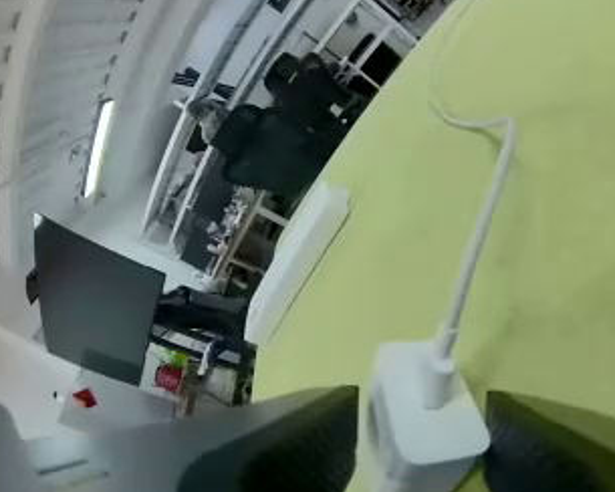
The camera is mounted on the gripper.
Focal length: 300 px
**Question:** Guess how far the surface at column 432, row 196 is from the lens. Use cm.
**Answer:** 19.5 cm, roughly.

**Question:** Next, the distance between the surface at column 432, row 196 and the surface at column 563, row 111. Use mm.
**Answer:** That's roughly 102 mm.

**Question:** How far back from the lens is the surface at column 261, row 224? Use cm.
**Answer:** That's 460.2 cm.

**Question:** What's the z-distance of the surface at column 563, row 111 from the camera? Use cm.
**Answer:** About 11.1 cm.

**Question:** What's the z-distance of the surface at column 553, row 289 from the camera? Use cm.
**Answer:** It's 8.7 cm away.

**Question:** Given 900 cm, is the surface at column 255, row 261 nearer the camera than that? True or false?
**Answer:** true

